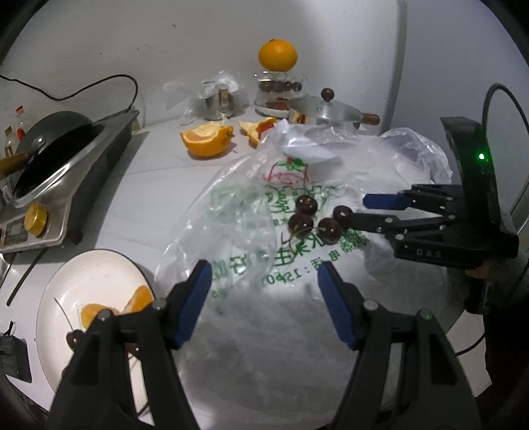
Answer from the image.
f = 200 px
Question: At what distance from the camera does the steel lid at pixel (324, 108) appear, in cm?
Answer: Close to 35.8cm.

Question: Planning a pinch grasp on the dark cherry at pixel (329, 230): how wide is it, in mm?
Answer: Roughly 24mm.

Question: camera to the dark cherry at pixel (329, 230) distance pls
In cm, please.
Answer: Estimated at 20.5cm.

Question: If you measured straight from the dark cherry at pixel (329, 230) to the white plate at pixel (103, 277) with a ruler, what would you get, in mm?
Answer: Close to 255mm.

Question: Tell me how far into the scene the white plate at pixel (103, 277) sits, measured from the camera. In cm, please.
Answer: It's about 16.4cm away.

